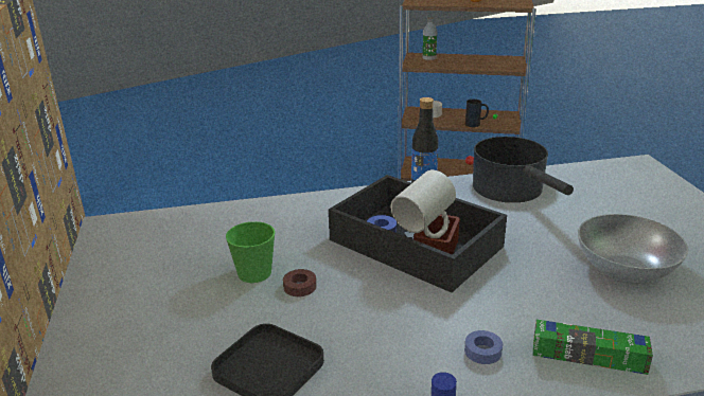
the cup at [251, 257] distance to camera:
1.21 m
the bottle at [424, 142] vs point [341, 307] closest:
point [341, 307]
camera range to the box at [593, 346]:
1.01 m
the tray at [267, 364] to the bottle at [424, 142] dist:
0.65 m
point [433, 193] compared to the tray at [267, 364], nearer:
the tray at [267, 364]
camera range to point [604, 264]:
1.18 m
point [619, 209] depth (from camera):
1.46 m
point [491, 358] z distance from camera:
1.03 m
